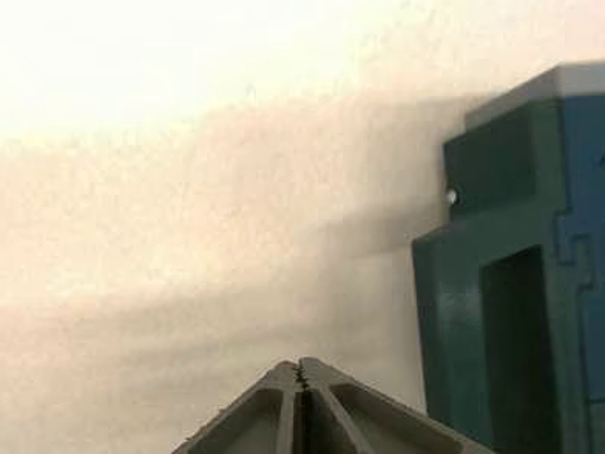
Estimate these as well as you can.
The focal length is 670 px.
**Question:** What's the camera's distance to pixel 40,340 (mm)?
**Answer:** roughly 273 mm

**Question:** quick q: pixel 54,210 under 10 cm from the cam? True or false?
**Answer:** false

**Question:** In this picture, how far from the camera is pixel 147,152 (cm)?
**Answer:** roughly 28.7 cm

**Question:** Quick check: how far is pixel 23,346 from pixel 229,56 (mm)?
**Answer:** roughly 153 mm

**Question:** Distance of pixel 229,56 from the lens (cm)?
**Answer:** roughly 29.7 cm

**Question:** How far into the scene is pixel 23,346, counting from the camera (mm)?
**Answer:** roughly 271 mm

